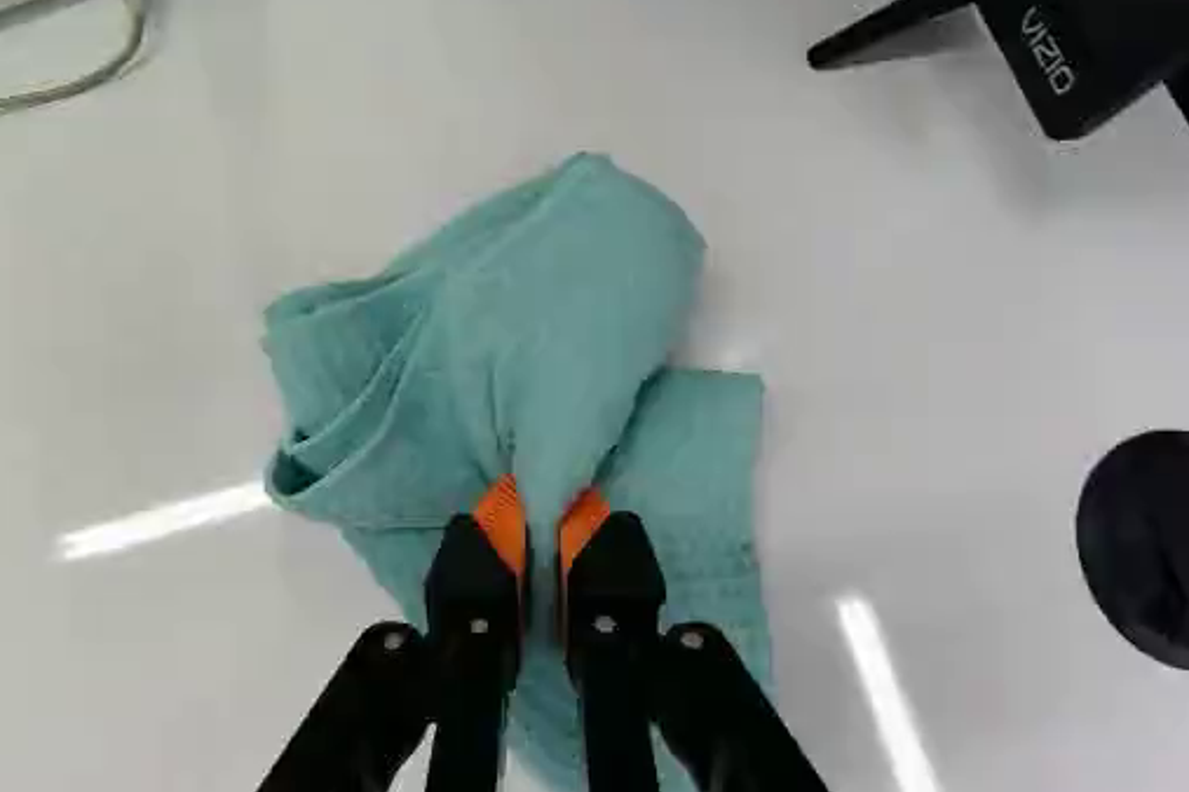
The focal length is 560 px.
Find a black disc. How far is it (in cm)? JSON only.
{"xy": [1176, 549], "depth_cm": 20.5}
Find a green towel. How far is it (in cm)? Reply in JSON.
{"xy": [578, 298], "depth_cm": 17.9}
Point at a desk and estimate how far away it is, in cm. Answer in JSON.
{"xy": [118, 357], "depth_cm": 23.0}
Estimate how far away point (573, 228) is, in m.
0.182
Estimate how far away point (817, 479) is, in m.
0.215
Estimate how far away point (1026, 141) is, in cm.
24.2
